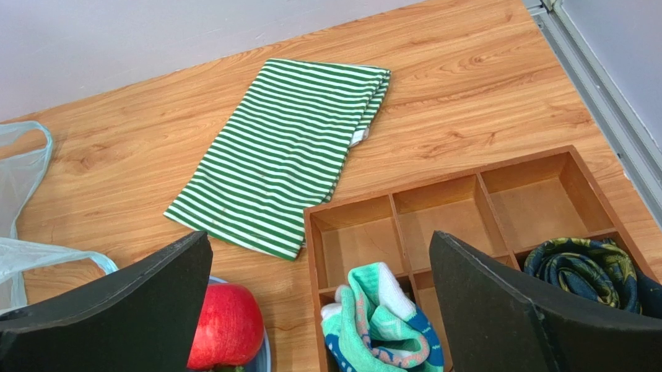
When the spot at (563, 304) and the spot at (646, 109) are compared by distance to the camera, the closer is the spot at (563, 304).
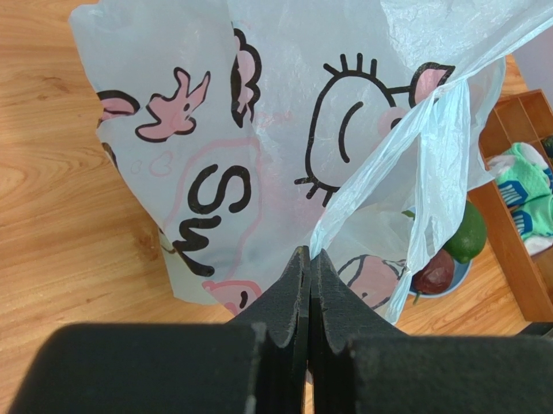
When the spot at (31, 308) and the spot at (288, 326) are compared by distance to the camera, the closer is the spot at (288, 326).
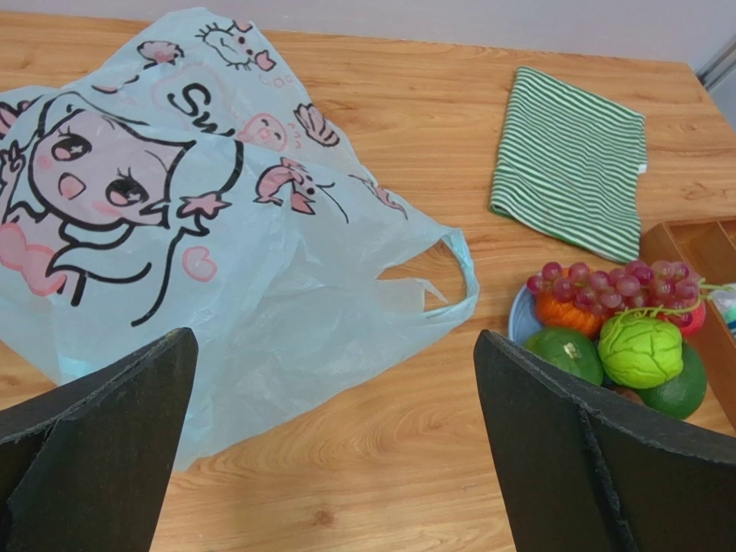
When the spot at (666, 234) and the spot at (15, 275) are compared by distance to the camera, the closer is the spot at (15, 275).
